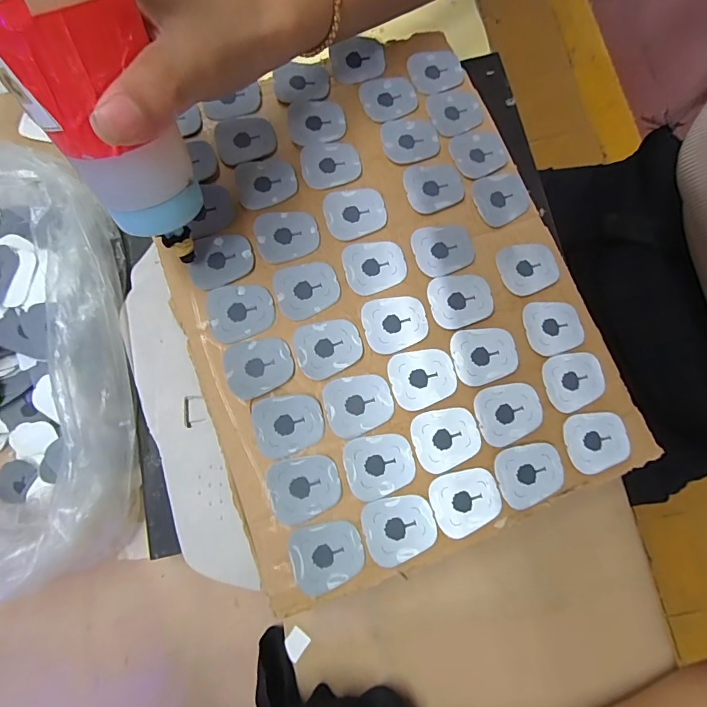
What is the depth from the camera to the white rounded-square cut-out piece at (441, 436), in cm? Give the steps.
Opposite edges: (414, 450), (478, 429)
True size parallel to the image plane ~ 3.8 cm
Size in pixels = sqrt((478 - 414)**2 + (450 - 429)**2) = 67 px
Focal length ~ 420 px
Distance = focal length * true size / size in pixels = 420 * 3.8 / 67 = 23.8 cm
